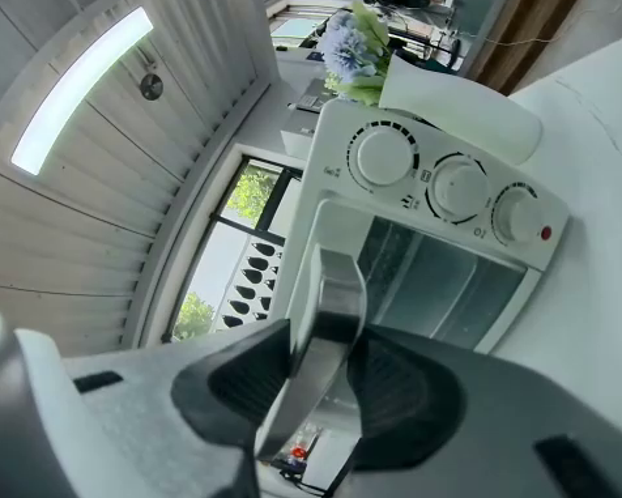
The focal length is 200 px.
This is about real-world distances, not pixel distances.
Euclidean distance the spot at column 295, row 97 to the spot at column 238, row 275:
2.50m.
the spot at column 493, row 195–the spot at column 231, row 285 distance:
2.44m.
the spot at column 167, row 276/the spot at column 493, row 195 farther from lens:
The spot at column 167, row 276.
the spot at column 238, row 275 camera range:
2.27m.
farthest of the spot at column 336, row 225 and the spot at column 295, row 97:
The spot at column 295, row 97.
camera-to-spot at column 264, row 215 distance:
2.34m.
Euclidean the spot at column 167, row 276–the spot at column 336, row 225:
2.47m.
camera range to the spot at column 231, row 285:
2.26m.
